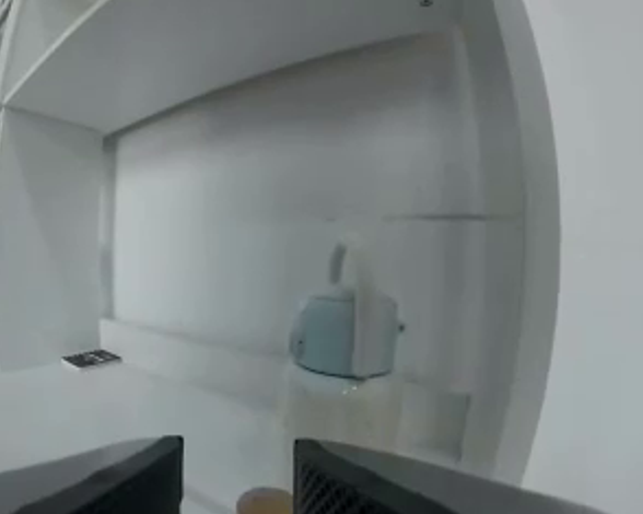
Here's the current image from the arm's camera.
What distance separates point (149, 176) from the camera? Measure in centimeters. Roughly 57.8 centimeters.
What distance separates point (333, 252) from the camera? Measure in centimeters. Roughly 43.6 centimeters.
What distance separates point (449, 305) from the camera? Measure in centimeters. Roughly 38.1 centimeters.
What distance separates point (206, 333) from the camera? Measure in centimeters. Roughly 51.5 centimeters.
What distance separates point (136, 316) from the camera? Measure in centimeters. Roughly 58.9 centimeters.
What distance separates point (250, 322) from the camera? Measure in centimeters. Roughly 48.3 centimeters.
